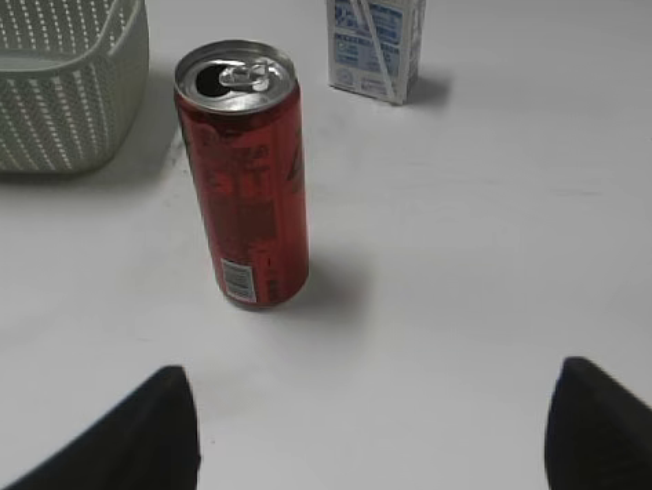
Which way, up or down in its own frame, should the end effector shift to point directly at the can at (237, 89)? up
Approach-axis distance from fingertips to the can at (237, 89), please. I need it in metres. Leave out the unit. 0.199
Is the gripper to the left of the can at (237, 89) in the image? no
